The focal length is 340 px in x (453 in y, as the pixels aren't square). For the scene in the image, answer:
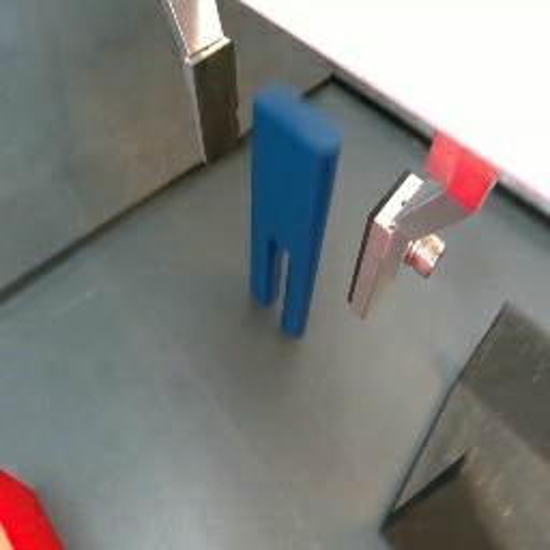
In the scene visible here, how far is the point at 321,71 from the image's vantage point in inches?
12.77

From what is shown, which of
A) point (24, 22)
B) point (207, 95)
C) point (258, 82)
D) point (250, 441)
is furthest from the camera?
point (258, 82)

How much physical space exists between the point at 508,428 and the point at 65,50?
0.301 m

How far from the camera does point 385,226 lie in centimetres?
10.5

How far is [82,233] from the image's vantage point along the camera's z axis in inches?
8.45

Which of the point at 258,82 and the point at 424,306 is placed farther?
the point at 258,82

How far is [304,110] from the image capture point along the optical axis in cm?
13.1

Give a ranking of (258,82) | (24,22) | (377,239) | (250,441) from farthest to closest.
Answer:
(258,82) > (24,22) > (250,441) > (377,239)

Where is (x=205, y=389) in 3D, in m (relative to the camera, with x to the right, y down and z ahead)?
(-0.034, 0.046, 0.180)

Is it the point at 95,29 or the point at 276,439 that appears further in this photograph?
the point at 95,29

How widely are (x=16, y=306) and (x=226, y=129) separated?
0.503 ft

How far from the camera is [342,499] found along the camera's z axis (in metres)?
0.157

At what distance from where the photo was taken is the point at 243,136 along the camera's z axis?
289 mm

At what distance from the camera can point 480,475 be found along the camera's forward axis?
0.095 meters

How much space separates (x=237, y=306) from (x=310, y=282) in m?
0.057

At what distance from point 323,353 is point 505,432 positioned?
97 mm

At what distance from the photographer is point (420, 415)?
0.179 m

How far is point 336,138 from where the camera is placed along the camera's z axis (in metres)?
0.123

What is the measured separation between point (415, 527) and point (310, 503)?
4.8 cm

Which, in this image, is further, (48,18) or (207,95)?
(48,18)

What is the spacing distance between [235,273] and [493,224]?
0.200 metres

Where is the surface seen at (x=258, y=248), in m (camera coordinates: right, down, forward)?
(-0.005, -0.011, 0.179)

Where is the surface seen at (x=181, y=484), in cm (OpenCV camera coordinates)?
(-4.1, 7.4, 15.7)
